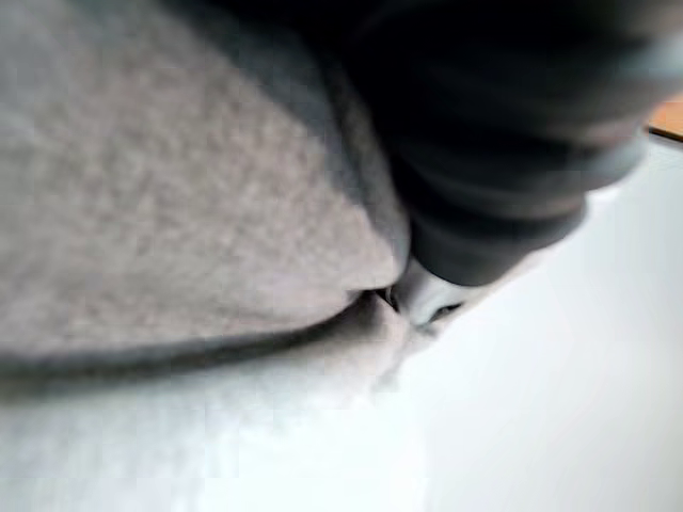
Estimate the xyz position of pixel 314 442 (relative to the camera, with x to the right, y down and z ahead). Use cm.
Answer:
(-1.0, 4.6, 8.5)

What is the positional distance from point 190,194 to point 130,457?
5.0 cm

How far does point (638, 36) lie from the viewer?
0.140 ft

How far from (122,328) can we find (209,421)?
0.090 ft

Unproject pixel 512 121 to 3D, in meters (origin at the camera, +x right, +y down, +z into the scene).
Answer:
(0.027, -0.024, 0.056)

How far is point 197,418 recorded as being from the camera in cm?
7.1

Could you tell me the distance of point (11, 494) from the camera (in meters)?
0.049

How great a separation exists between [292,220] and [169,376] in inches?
1.75

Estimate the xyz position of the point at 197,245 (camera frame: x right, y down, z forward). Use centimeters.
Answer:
(-2.8, -0.4, 6.0)

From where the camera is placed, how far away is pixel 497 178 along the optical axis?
0.205 feet

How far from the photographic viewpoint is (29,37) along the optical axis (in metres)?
0.039

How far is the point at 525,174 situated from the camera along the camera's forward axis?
0.061m

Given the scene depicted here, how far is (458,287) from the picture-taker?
0.081 meters

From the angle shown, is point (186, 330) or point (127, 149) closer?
point (127, 149)

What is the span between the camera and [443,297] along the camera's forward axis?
3.36 inches

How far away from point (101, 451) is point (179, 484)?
0.016m

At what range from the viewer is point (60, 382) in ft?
0.201

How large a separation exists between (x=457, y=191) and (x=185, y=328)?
2.56 inches

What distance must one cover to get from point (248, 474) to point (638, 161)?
10.6 centimetres
